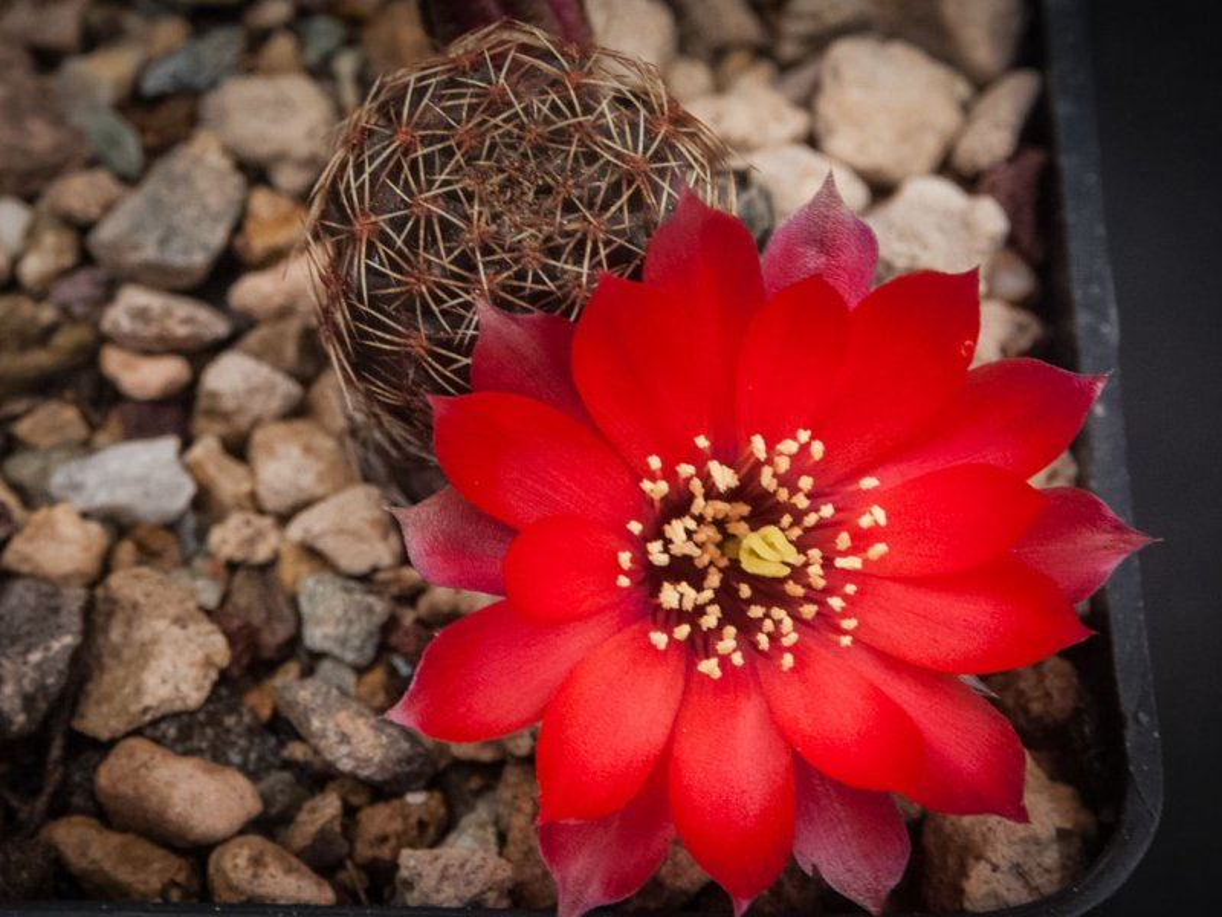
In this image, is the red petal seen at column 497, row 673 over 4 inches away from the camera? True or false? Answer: True
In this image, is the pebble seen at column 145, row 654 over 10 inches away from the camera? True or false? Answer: False
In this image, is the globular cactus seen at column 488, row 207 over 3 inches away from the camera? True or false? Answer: True
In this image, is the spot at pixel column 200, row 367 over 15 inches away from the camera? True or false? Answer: False
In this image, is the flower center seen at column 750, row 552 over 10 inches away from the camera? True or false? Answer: False
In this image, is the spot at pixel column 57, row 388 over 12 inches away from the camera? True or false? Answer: False
